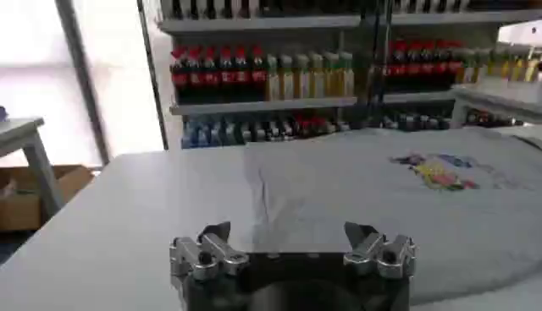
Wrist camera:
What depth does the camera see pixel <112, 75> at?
Estimated at 1.83m.
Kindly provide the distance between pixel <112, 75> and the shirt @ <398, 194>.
About 1.98m apart.
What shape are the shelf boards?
The shelf boards are long, straight and flat.
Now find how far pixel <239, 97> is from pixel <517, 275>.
Best guess: 1.20m.
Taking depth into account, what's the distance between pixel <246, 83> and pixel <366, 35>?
Roughly 0.57m.
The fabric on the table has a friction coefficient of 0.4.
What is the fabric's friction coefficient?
The fabric's friction coefficient is 0.4.
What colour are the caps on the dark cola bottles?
The caps on the dark cola bottles are red.
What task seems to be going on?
The robot seems to be about to handle or fold a garment laid out on the table.
